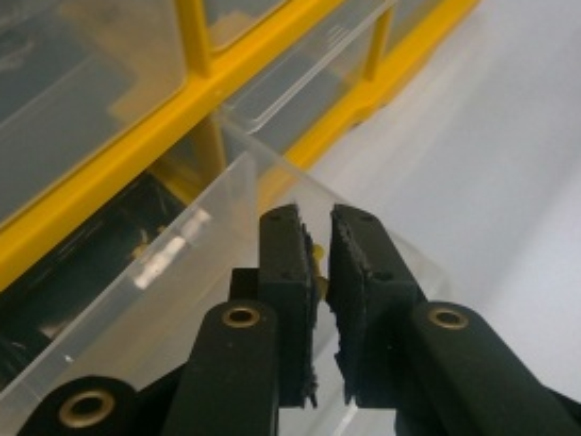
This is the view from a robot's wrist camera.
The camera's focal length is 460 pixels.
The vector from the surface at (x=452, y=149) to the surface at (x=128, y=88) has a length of 21.3 cm.
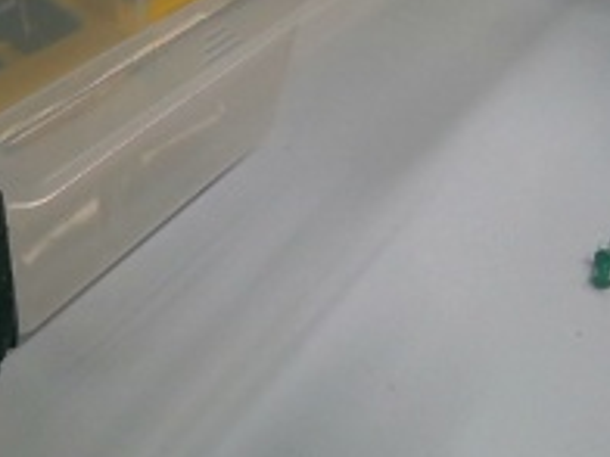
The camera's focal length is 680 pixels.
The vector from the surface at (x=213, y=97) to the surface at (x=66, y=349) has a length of 8.5 cm.
